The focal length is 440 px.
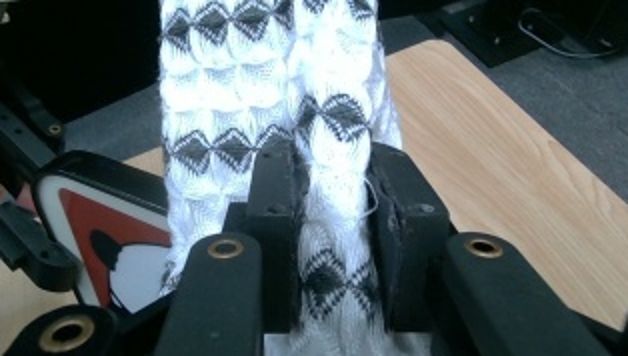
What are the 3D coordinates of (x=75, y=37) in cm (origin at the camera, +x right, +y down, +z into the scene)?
(-64.5, -38.0, 112.0)

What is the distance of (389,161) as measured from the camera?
0.297ft

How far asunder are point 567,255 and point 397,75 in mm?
278

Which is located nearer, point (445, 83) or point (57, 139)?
point (57, 139)

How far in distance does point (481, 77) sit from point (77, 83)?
1.13 m

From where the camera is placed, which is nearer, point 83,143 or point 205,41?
point 205,41

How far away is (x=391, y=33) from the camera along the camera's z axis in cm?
154.4

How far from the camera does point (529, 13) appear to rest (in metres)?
1.49

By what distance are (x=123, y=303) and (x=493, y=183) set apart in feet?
1.26

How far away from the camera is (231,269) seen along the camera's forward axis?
0.06 m

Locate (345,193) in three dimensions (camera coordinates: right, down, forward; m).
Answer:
(0.006, 0.003, 0.089)

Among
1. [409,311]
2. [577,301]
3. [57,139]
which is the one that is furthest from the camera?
[577,301]

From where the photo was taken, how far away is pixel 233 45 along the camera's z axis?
0.10 meters

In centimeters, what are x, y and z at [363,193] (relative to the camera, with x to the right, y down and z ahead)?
(1.0, 0.3, 9.0)

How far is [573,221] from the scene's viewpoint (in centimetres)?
42.0

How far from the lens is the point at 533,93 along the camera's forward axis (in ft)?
4.40

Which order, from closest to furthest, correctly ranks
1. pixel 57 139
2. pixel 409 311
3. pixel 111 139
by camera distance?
pixel 409 311 < pixel 57 139 < pixel 111 139

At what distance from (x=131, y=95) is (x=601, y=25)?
1439 mm

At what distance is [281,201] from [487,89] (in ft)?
1.67

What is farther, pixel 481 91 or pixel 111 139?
pixel 111 139

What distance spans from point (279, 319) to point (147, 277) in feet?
0.31

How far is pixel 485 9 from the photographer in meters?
1.50

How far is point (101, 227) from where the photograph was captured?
14.9 centimetres
